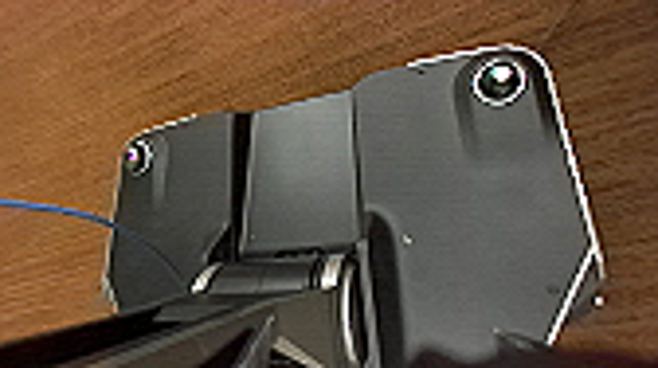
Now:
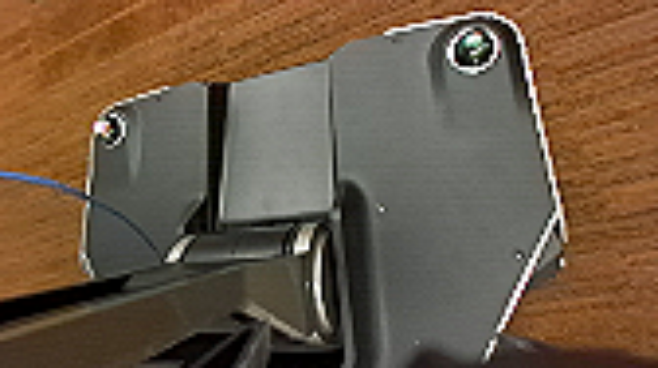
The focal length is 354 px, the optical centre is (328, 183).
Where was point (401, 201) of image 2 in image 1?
[428, 233]
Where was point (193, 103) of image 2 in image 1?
[218, 131]
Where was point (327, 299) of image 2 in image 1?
[354, 333]
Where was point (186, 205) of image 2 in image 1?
[209, 233]
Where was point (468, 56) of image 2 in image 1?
[494, 87]
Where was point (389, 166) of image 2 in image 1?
[415, 197]
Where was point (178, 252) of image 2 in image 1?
[201, 283]
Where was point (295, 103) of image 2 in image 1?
[318, 132]
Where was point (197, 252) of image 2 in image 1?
[223, 283]
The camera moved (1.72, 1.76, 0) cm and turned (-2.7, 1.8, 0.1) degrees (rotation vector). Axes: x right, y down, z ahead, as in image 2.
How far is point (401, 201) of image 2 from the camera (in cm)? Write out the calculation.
Same point in image 1: (428, 233)
Lens distortion: small
Corrected for the turn = (428, 233) rotated by (2.7, -1.8, -0.1) degrees = (416, 216)
Disparity in x = 416 - 401 = 15 px
Pixels from centre = 416 - 328 = 88 px
Depth = (focal length * move right - pixels from centre * move ahead) / disparity = (354 * 1.72 - 88 * 0) / 15 = (608.88 - 0) / 15 = 608.88 / 15 = 40.6 cm
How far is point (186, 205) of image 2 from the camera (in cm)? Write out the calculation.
Same point in image 1: (209, 233)
Lens distortion: small
Corrected for the turn = (209, 233) rotated by (2.7, -1.8, -0.1) degrees = (197, 217)
Disparity in y = 217 - 205 = 12 px
Pixels from centre = 217 - 183 = 34 px
Depth = (focal length * move down - pixels from centre * move ahead) / disparity = (354 * 1.76 - 34 * 0) / 12 = (623.04 - 0) / 12 = 623.04 / 12 = 51.9 cm
